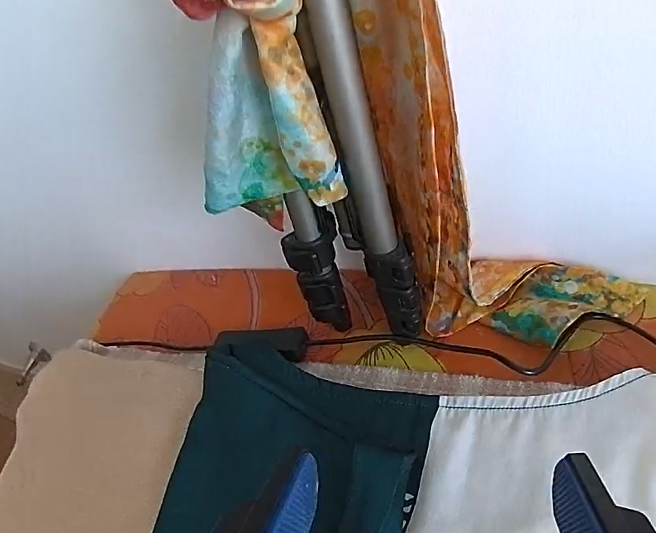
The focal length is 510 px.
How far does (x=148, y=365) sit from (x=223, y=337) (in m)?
0.06

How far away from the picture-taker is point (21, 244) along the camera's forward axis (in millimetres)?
548

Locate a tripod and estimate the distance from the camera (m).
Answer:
(353, 92), 0.206 m

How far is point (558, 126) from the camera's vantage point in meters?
0.23

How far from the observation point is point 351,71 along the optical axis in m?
0.20

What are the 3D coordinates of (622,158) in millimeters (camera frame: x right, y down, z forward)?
(146, -60, 226)

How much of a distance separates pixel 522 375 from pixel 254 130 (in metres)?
0.18

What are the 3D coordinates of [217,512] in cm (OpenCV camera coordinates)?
(-6.3, 12.5, 24.2)

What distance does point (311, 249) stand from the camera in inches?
11.01

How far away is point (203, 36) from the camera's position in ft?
0.89

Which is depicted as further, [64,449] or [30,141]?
[30,141]

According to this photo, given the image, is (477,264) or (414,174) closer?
(414,174)

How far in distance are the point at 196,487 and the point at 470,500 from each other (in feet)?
0.49

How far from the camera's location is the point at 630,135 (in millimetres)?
215

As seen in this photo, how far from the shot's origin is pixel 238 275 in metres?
0.42

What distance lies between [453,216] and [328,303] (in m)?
0.10

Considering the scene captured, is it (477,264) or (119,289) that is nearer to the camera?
(477,264)

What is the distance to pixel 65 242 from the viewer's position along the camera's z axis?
500 mm
